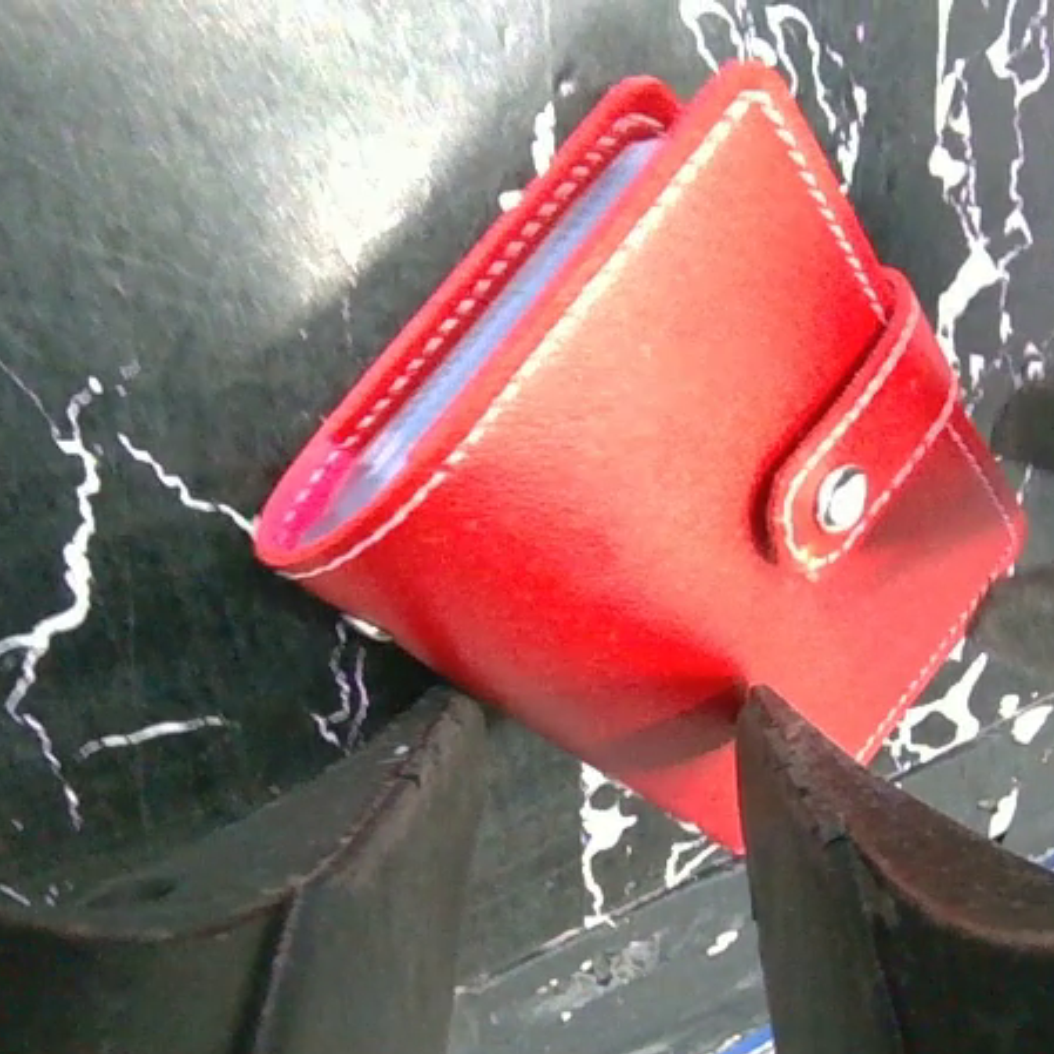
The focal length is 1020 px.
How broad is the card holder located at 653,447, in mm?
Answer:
Approximately 73mm
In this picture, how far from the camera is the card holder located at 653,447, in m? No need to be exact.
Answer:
Approximately 0.12m
